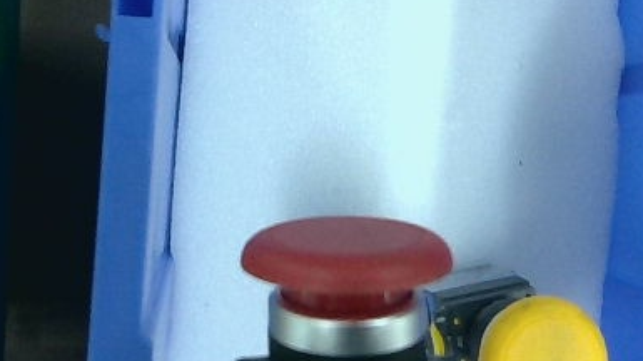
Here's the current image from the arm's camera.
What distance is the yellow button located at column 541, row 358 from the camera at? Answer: 22.0 cm
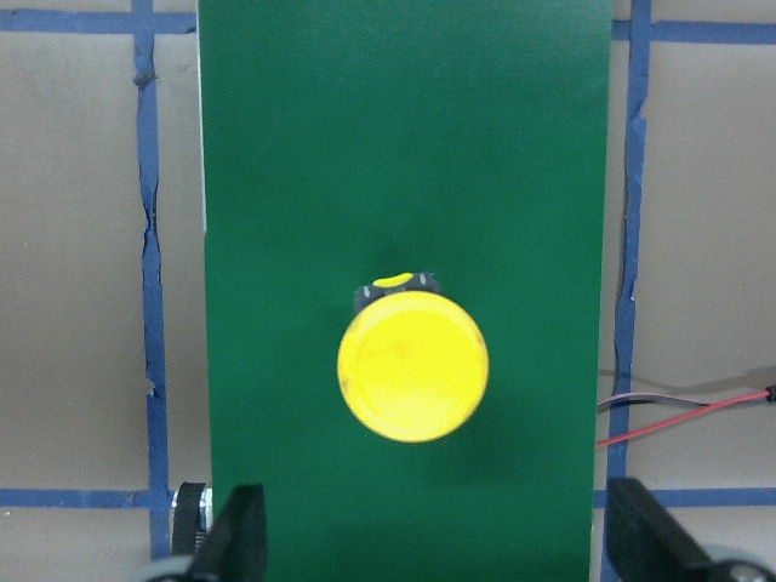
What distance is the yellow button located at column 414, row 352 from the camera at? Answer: 15.6 cm
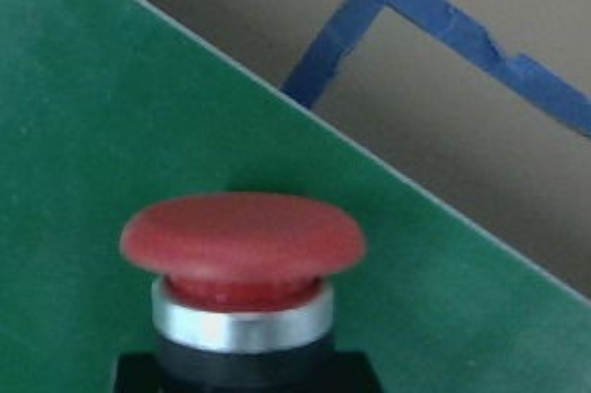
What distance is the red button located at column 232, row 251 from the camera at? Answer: 14.8 cm
